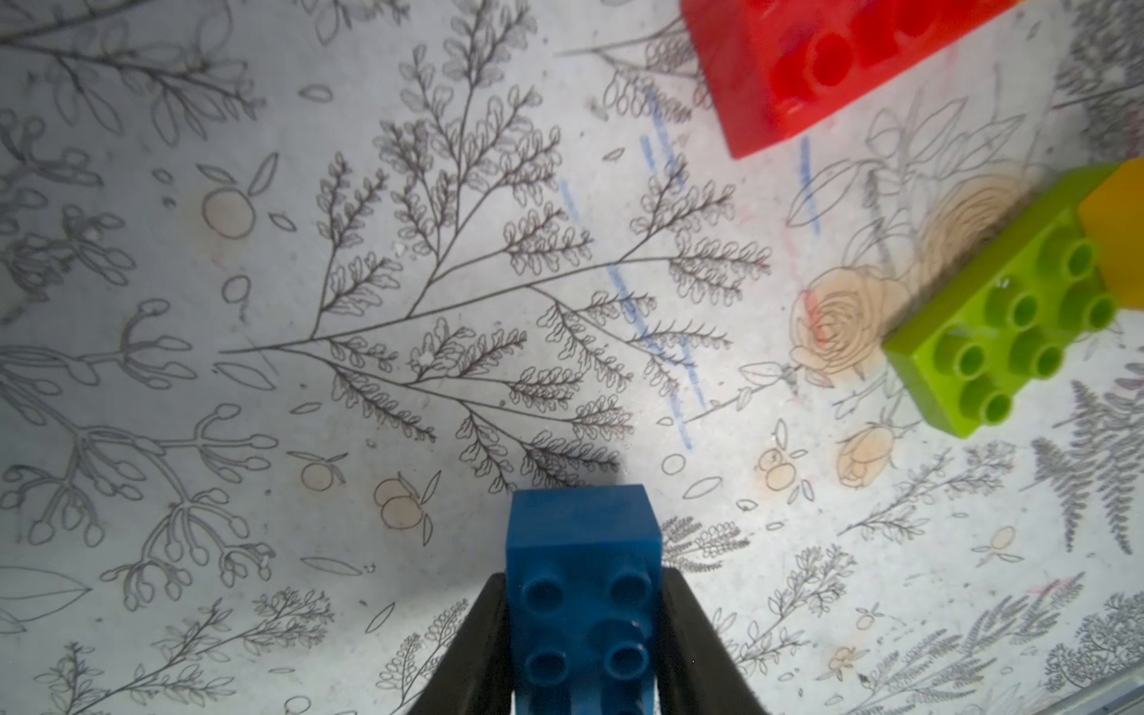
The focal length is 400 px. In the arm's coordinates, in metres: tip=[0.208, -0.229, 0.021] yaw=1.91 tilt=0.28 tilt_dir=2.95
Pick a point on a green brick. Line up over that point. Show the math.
Green brick: pixel (1002, 323)
Spot straight below the gripper: (579, 587)
Gap right in the picture ≈ 0.101 m
Gap up in the picture ≈ 0.057 m
Picture right, in the arm's axes = (cos(yaw), sin(yaw)) = (cos(1.91), sin(1.91)) = (-0.333, 0.943)
Picture up, in the arm's axes = (-sin(yaw), cos(yaw)) = (-0.943, -0.333)
Move = gap right × picture right + gap up × picture up = 0.101 × (-0.333, 0.943) + 0.057 × (-0.943, -0.333) = (-0.087, 0.076) m
New position = tip + move = (0.208, -0.229) + (-0.087, 0.076) = (0.121, -0.153) m
Length of the move = √((-0.087)² + 0.076²) = 0.116 m
Lined up before the move (within 0.02 m)? 0.116 ≥ 0.02, so no
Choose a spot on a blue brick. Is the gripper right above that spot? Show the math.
Blue brick: pixel (582, 537)
Spot straight below the gripper: (579, 587)
Gap right in the picture ≈ -0.001 m
Gap up in the picture ≈ 0.021 m
Picture right, in the arm's axes = (cos(yaw), sin(yaw)) = (cos(1.91), sin(1.91)) = (-0.333, 0.943)
Picture up, in the arm's axes = (-sin(yaw), cos(yaw)) = (-0.943, -0.333)
Move = gap right × picture right + gap up × picture up = -0.001 × (-0.333, 0.943) + 0.021 × (-0.943, -0.333) = (-0.019, -0.008) m
New position = tip + move = (0.208, -0.229) + (-0.019, -0.008) = (0.189, -0.237) m
Length of the move = √((-0.019)² + (-0.008)²) = 0.021 m
Lined up (within 0.02 m)? 0.021 ≥ 0.02, so no
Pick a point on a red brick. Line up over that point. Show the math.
Red brick: pixel (817, 61)
Spot straight below the gripper: (579, 587)
Gap right in the picture ≈ 0.039 m
Gap up in the picture ≈ 0.102 m
Picture right, in the arm's axes = (cos(yaw), sin(yaw)) = (cos(1.91), sin(1.91)) = (-0.333, 0.943)
Picture up, in the arm's axes = (-sin(yaw), cos(yaw)) = (-0.943, -0.333)
Move = gap right × picture right + gap up × picture up = 0.039 × (-0.333, 0.943) + 0.102 × (-0.943, -0.333) = (-0.109, 0.003) m
New position = tip + move = (0.208, -0.229) + (-0.109, 0.003) = (0.099, -0.226) m
Length of the move = √((-0.109)² + 0.003²) = 0.109 m
Lined up before the move (within 0.02 m)? 0.109 ≥ 0.02, so no
